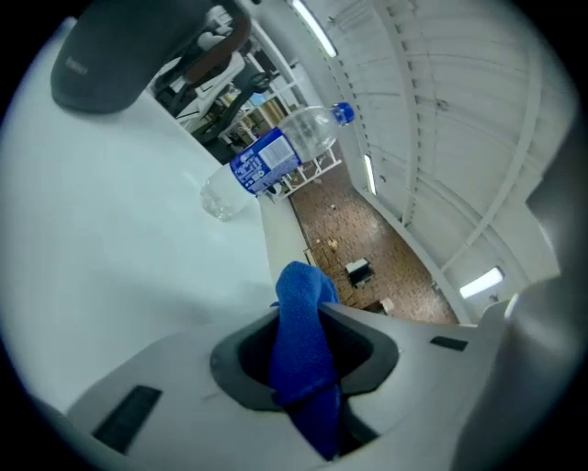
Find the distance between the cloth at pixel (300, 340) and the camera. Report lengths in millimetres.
70 millimetres

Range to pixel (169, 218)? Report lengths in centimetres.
11 centimetres

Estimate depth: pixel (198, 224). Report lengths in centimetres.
15 centimetres

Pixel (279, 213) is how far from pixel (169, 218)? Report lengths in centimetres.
352 centimetres

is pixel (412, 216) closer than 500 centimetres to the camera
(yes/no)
yes

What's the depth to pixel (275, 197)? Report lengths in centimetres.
339 centimetres

